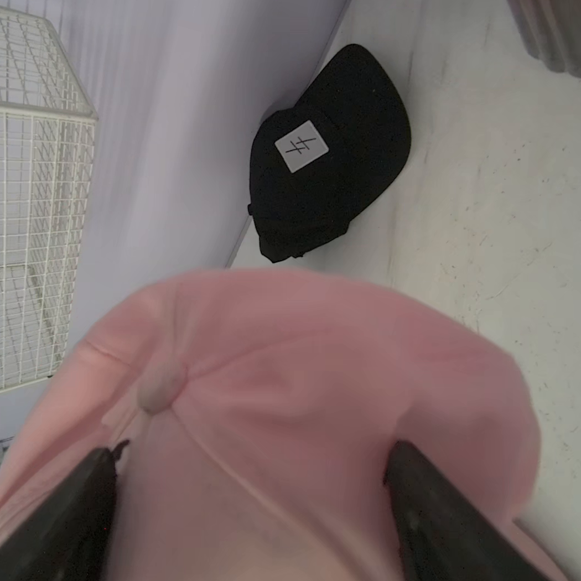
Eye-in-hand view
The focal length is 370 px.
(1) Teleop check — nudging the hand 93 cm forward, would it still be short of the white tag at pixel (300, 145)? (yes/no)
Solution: No
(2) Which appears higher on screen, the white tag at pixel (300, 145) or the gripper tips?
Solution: The white tag at pixel (300, 145)
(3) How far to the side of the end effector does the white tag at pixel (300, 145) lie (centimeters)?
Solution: Right 6.0 cm
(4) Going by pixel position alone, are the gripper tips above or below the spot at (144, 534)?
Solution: Above
